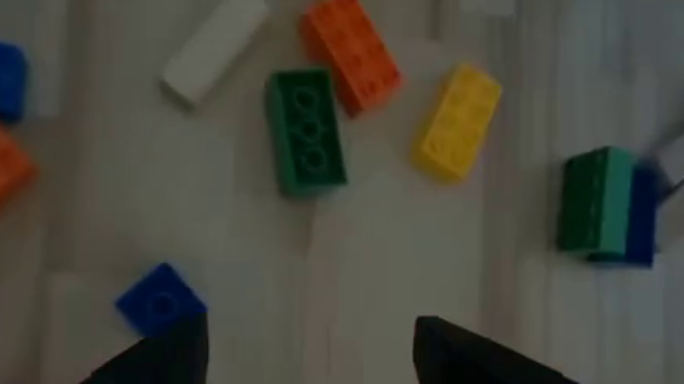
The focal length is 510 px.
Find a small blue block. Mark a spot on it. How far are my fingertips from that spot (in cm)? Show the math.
Where the fingertips would meet: at (318, 332), depth ≈ 10.9 cm
Small blue block: at (159, 297), depth ≈ 24.0 cm
Ahead = object depth - fingertip depth = 24.0 - 10.9 = 13.1 cm
Right of the fingertips ≈ -6.3 cm
Down from the fingertips ≈ 0.6 cm
Distance = √(ahead² + right² + down²) = √(13.1² + (-6.3)² + 0.6²) = 14.5 cm
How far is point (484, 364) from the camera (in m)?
0.08
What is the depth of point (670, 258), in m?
0.35
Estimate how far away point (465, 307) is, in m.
0.30
